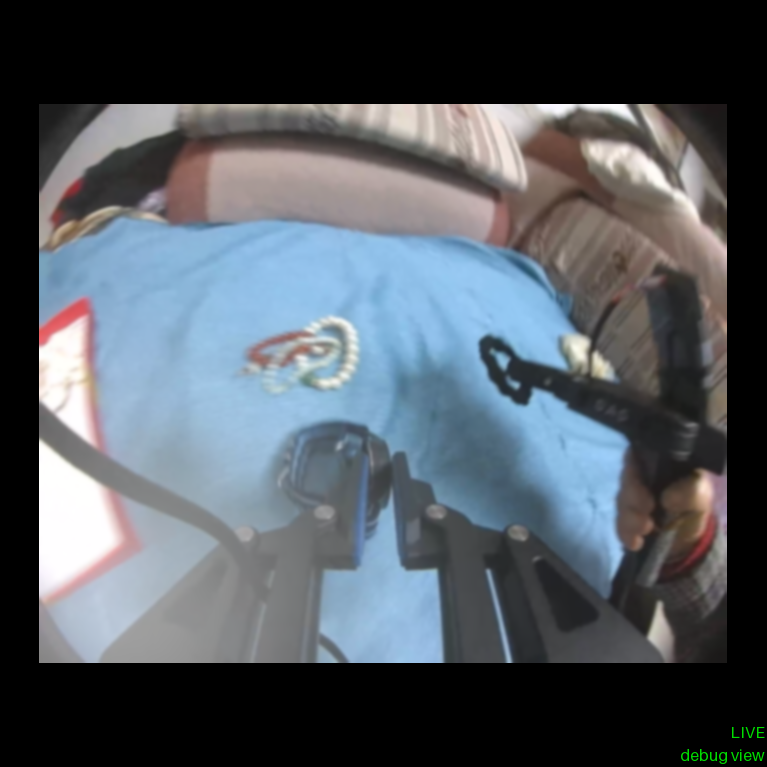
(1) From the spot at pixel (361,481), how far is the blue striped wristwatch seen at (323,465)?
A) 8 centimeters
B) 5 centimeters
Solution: A)
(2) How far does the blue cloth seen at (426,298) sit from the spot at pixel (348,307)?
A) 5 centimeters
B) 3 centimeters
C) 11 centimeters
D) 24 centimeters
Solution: C)
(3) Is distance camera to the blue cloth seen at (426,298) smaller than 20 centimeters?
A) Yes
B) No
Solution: B)
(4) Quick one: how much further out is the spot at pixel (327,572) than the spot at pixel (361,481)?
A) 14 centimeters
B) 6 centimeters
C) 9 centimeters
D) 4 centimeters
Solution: D)
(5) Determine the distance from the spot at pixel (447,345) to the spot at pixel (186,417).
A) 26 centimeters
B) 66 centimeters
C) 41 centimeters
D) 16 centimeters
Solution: A)
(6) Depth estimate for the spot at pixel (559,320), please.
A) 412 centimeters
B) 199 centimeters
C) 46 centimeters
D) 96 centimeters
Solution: C)
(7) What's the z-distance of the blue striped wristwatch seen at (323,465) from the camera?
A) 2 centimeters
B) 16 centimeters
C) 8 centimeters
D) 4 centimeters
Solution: B)
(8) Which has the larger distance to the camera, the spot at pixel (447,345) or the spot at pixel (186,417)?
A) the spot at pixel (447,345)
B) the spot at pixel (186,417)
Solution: A)
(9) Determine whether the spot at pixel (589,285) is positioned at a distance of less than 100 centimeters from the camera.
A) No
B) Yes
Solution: B)
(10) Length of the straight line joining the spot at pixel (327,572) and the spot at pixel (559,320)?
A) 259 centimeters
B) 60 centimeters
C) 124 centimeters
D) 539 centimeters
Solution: B)
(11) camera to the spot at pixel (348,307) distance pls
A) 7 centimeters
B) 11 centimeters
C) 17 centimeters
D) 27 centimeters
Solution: D)
